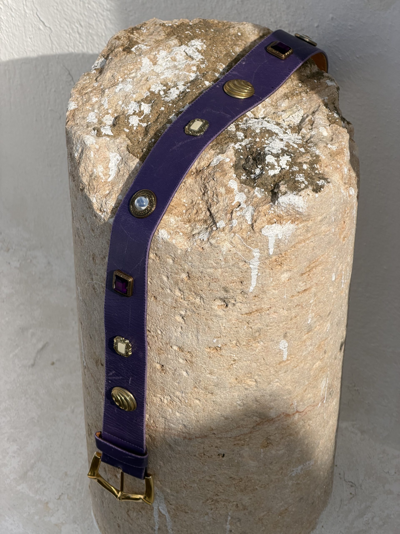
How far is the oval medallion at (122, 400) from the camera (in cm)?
153.7
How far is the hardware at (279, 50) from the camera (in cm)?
154.0
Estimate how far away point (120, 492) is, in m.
1.584
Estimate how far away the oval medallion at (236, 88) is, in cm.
148.0
